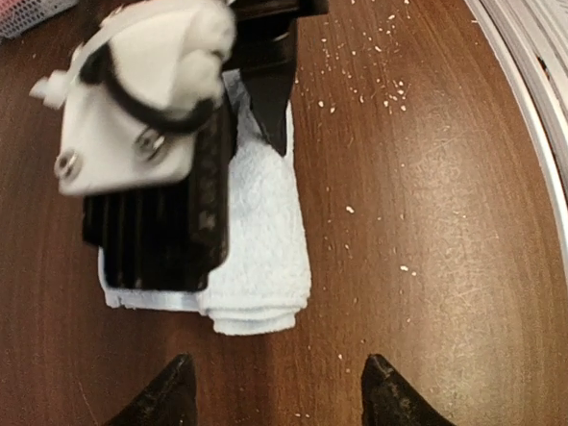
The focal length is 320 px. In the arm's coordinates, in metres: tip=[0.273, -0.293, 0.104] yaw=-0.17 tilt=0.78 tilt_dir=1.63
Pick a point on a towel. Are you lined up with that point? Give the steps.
Towel: at (255, 293)
Where the gripper would land if lowered straight down: (313, 344)
Error right in the picture ≈ -0.019 m
Error up in the picture ≈ 0.028 m
Picture right, in the arm's axes = (cos(yaw), sin(yaw)) = (cos(-0.17), sin(-0.17)) = (0.986, -0.169)
Picture up, in the arm's axes = (-sin(yaw), cos(yaw)) = (0.169, 0.986)
Move = error right × picture right + error up × picture up = -0.019 × (0.986, -0.169) + 0.028 × (0.169, 0.986) = (-0.014, 0.031) m
New position = tip + move = (0.273, -0.293) + (-0.014, 0.031) = (0.259, -0.262) m
Distance to move = √((-0.014)² + 0.031²) = 0.034 m
Lined up (within 0.02 m)? 0.034 ≥ 0.02, so no
